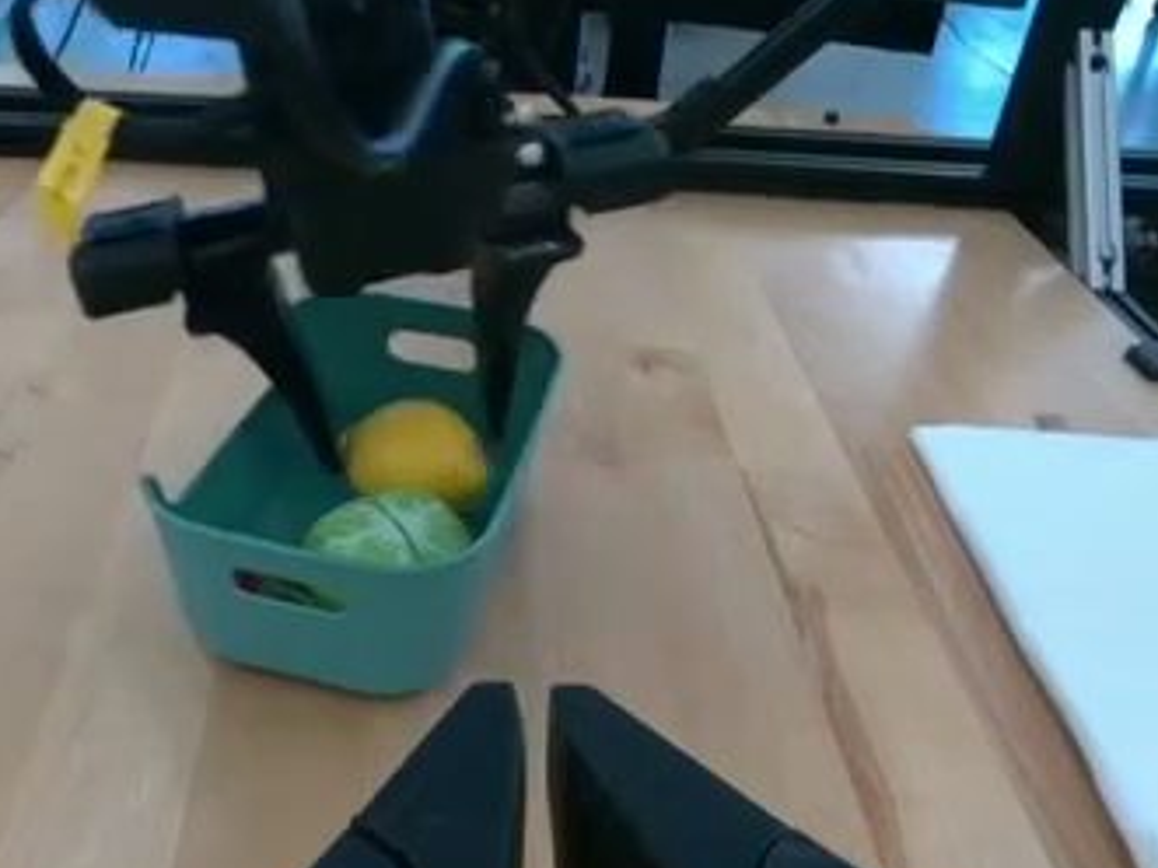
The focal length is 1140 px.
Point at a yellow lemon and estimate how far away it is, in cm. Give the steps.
Pixel: (411, 446)
Endpoints: (349, 437), (483, 462)
Size in the image = √((483 − 349)² + (462 − 437)²) = 136 px
Physical size ≈ 4.6 cm
Distance = focal length × physical size / size in the image = 1140 × 4.6 / 136 = 38.6 cm
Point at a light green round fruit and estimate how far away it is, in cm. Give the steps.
Pixel: (397, 530)
Endpoints: (309, 528), (467, 528)
Size in the image = 467 − 309 = 158 px
Physical size ≈ 4.7 cm
Distance = focal length × physical size / size in the image = 1140 × 4.7 / 158 = 33.9 cm
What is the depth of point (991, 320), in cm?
55.7
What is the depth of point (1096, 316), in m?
0.568
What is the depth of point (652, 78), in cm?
102.9
